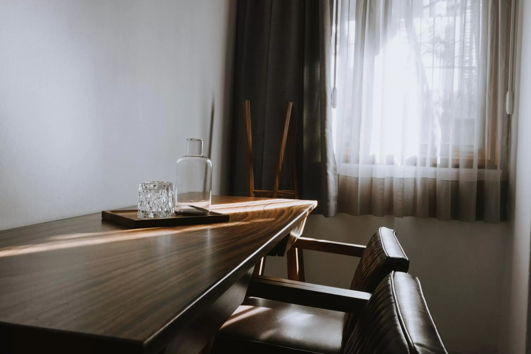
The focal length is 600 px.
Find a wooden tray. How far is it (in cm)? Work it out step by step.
Pixel: (161, 223)
Edge pixels: (101, 217), (228, 219)
Size in pixels = sqrt((228 - 101)**2 + (219 - 217)**2) = 127 px
Physical size ~ 39.0 cm
Depth = focal length * physical size / size in pixels = 600 * 39.0 / 127 = 184.3 cm
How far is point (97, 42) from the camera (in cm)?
203.0
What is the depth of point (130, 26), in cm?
224.3
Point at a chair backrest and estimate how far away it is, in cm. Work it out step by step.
Pixel: (376, 267)
Edge pixels: (343, 343), (395, 231)
Size in pixels = sqrt((395 - 343)**2 + (343 - 231)**2) = 123 px
Physical size ~ 35.7 cm
Depth = focal length * physical size / size in pixels = 600 * 35.7 / 123 = 174.1 cm
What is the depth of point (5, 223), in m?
1.684
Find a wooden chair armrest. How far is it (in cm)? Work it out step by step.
Pixel: (307, 294)
Edge pixels: (249, 285), (365, 302)
Size in pixels = sqrt((365 - 249)**2 + (302 - 285)**2) = 117 px
Physical size ~ 32.3 cm
Depth = focal length * physical size / size in pixels = 600 * 32.3 / 117 = 165.6 cm
